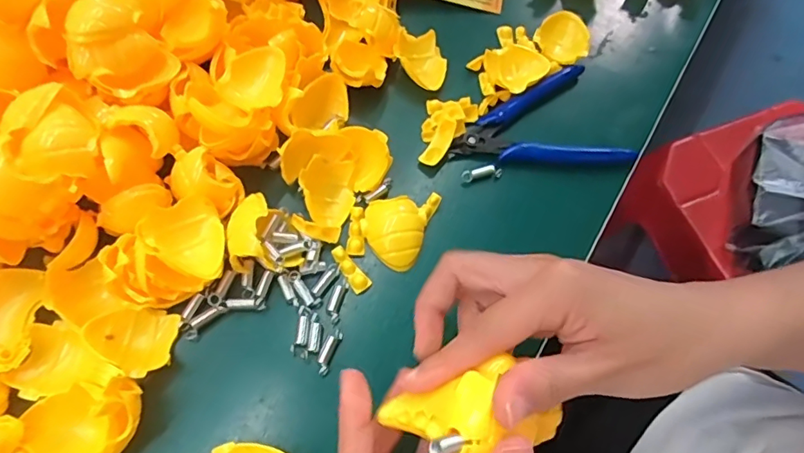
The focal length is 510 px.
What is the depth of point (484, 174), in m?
0.330
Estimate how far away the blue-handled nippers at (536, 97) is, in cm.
35.2
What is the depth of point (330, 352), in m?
0.280
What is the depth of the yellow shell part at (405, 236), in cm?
31.2
